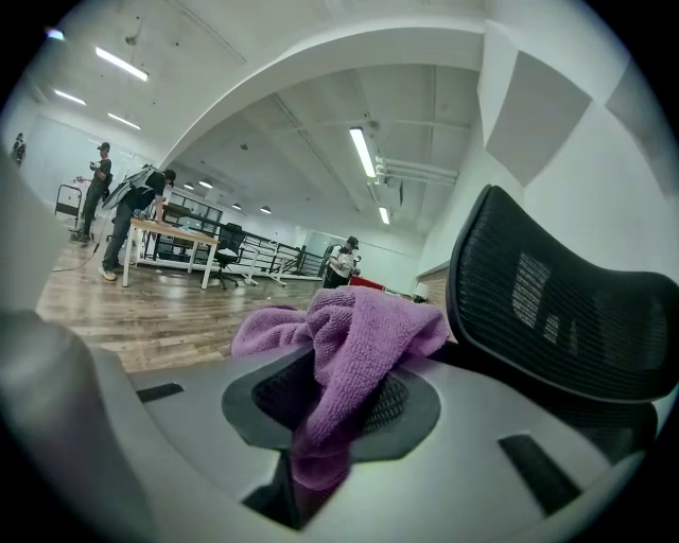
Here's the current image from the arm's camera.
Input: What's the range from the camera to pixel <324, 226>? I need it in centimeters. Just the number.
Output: 560.1
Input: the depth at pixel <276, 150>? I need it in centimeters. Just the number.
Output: 316.6
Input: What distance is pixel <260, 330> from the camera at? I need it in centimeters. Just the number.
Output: 11.0
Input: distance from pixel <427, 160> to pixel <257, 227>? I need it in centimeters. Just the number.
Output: 543.8
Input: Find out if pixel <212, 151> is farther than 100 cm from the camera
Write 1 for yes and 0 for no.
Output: 1
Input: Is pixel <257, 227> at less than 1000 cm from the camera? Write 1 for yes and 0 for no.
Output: 1
